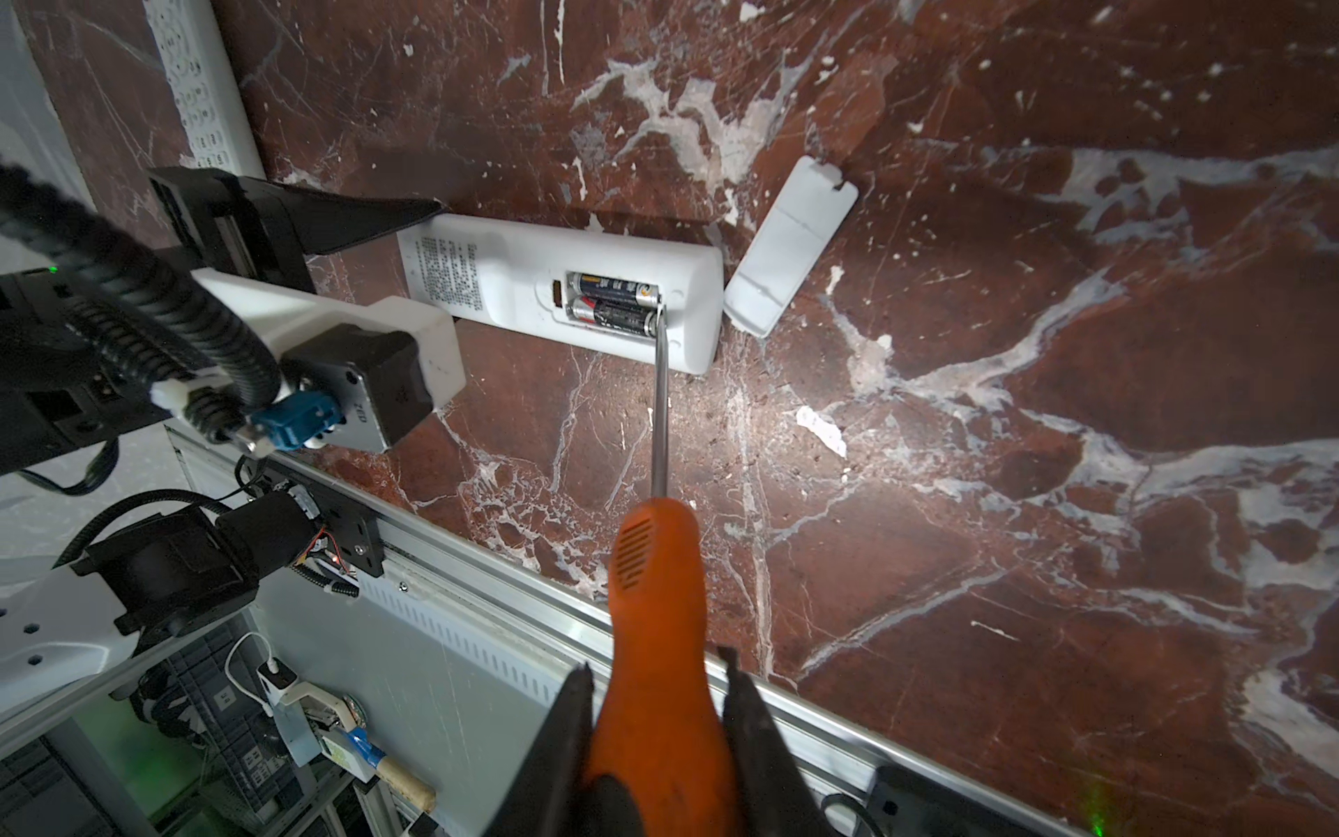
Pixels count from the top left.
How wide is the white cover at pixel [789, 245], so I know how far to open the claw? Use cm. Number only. 2.5
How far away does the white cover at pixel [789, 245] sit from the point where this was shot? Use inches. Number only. 7.0
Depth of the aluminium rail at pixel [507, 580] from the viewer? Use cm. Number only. 35.6
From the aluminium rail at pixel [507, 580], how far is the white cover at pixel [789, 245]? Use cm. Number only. 29.6
